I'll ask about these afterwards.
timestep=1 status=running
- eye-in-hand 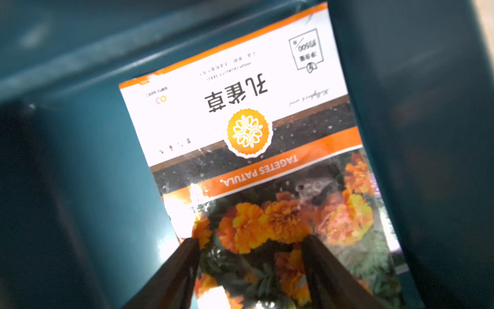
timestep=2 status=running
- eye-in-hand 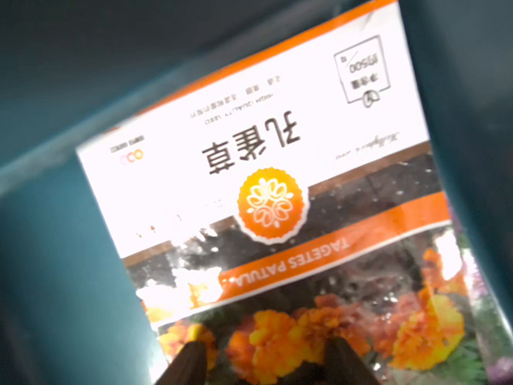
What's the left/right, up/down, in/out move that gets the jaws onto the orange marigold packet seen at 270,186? 0.002m to the right, 0.055m up and 0.022m forward.
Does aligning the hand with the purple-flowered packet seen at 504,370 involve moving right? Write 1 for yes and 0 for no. 1
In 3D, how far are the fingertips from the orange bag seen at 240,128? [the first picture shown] 0.063m.
